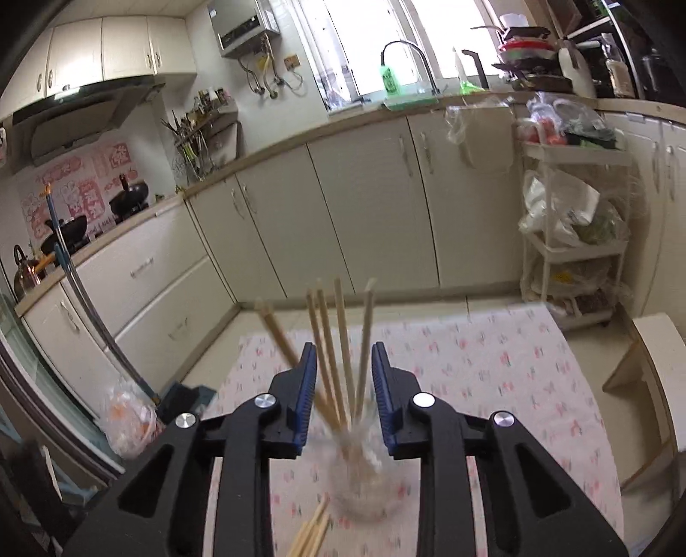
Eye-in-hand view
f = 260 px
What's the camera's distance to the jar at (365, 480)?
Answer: 7.8 inches
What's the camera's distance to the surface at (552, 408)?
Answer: 7.5 inches
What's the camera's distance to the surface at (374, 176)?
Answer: 34.0 inches
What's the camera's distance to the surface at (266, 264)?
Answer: 48.8 inches
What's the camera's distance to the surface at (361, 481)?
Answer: 7.9 inches
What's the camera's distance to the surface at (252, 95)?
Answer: 48.7 inches
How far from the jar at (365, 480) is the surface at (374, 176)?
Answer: 34.7 inches
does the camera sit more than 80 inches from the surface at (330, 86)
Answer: No
